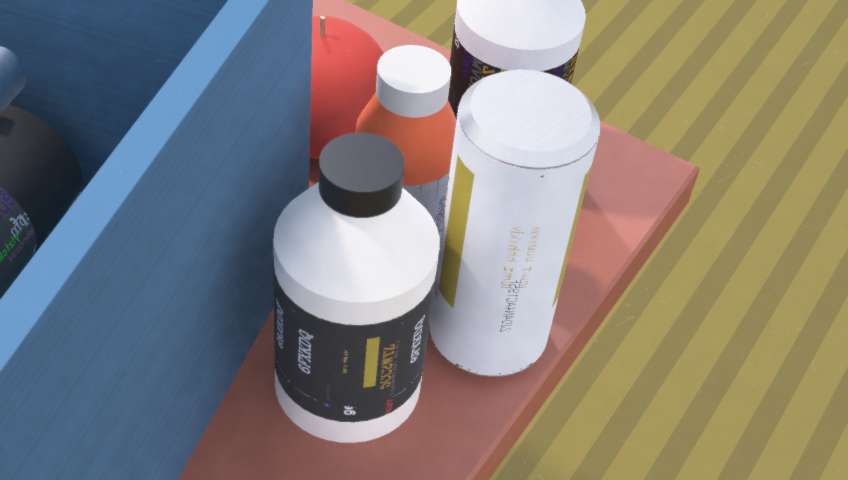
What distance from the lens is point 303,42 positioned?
486 millimetres

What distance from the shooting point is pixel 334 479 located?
503mm

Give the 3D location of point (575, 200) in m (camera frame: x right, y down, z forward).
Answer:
(0.057, -0.015, 0.471)

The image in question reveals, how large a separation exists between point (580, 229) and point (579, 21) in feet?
0.336

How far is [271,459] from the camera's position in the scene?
1.661 ft

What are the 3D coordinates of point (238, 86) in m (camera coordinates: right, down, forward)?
(-0.064, -0.053, 0.430)

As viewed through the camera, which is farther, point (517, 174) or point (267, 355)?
point (267, 355)

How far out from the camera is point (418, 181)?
0.524 meters

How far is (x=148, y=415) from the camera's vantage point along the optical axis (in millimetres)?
440

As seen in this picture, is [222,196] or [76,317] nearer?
[76,317]

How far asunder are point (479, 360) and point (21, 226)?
200mm

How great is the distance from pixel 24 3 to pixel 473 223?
20.9 centimetres

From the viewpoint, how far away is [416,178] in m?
0.523

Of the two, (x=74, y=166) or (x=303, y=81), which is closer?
(x=303, y=81)

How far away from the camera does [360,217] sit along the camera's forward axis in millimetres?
439

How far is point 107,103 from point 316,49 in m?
0.100

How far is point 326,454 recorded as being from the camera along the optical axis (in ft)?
1.674
